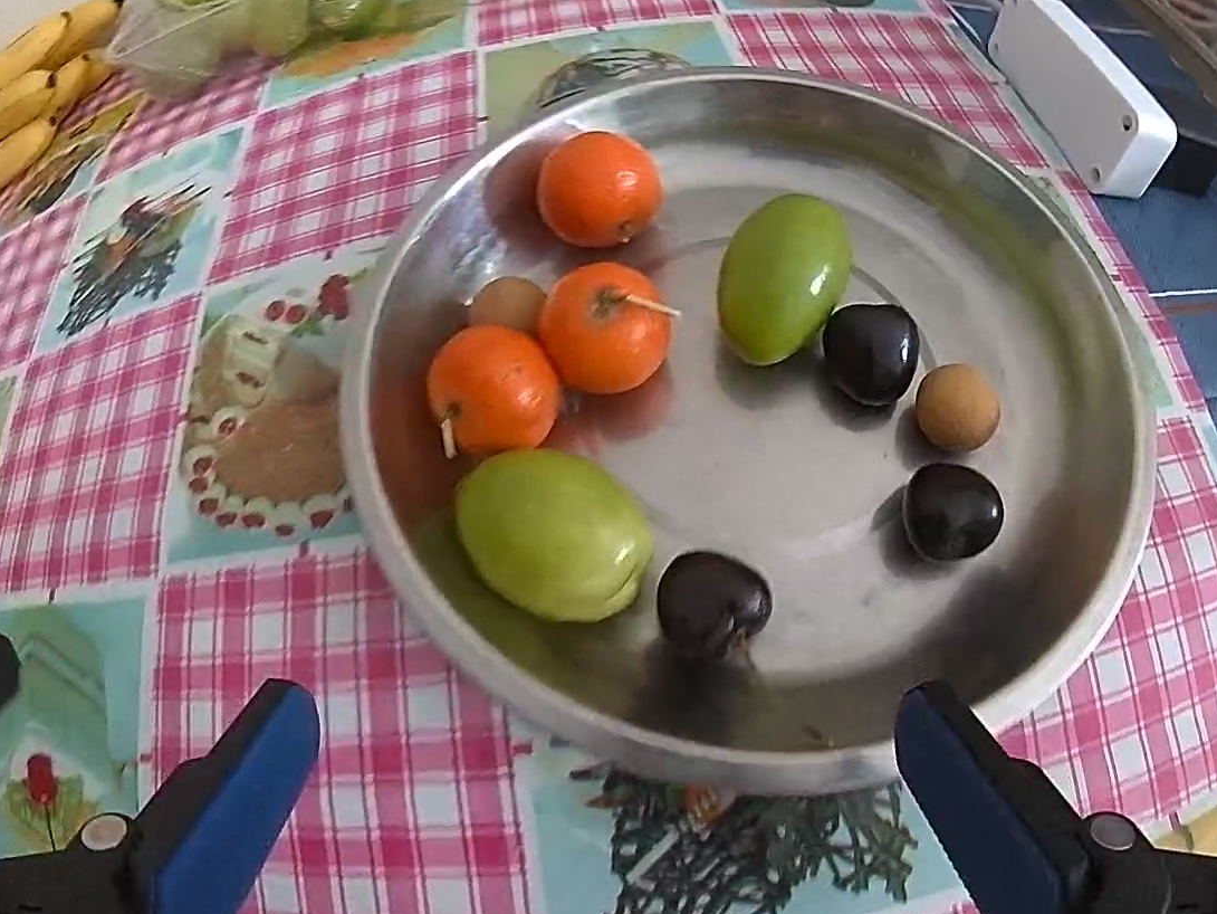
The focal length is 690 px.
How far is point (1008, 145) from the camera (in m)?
0.236
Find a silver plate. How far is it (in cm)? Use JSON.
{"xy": [757, 465], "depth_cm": 19.3}
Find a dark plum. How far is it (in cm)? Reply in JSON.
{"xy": [869, 339], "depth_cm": 18.0}
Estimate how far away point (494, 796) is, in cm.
16.4
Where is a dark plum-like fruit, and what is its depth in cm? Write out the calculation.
Pixel: (714, 601)
Opposite edges: (657, 605), (770, 605)
Span in the image = 770 - 657 = 113 px
True span ≈ 2.7 cm
Distance from the camera = focal length × true span / span in the image = 690 × 2.7 / 113 = 16.5 cm
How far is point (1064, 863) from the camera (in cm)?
5.6
